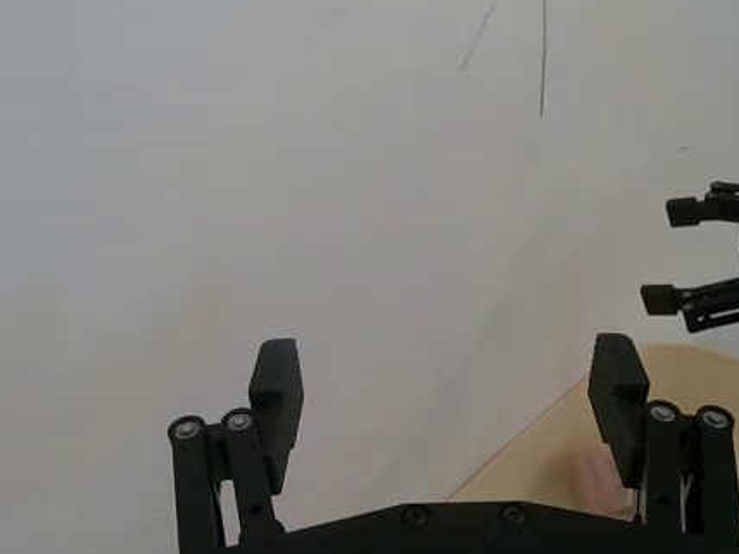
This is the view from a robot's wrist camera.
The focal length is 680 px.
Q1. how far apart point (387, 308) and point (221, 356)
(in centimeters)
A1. 10.4 cm.

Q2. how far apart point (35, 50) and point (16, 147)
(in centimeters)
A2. 3.3 cm.

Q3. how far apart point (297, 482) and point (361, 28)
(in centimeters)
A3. 23.4 cm.

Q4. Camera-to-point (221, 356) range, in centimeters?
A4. 31.9 cm.

